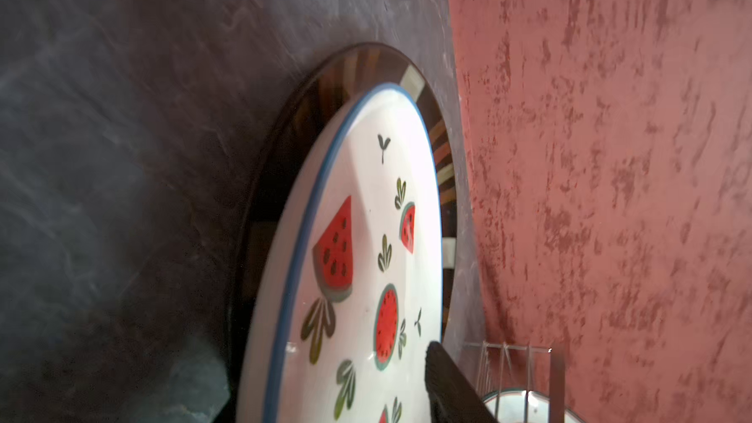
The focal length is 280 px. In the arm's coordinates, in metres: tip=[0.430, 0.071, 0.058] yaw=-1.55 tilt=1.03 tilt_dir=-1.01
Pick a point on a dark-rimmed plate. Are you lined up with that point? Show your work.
Dark-rimmed plate: at (346, 73)
Spot straight below the gripper: (318, 348)
Offset right in the picture ~ 0.024 m
Offset up in the picture ~ 0.102 m
Picture right, in the arm's axes = (cos(yaw), sin(yaw)) = (cos(-1.55), sin(-1.55)) = (0.021, -1.000)
Picture up, in the arm's axes = (-sin(yaw), cos(yaw)) = (1.000, 0.021)
Move = offset right * picture right + offset up * picture up = 0.024 * (0.021, -1.000) + 0.102 * (1.000, 0.021) = (0.103, -0.022) m
New position = tip + move = (0.430, 0.071) + (0.103, -0.022) = (0.533, 0.049) m
Length of the move = sqrt(0.103**2 + (-0.022)**2) = 0.105 m
Lined up (within 0.02 m)? 0.105 >= 0.02, so no
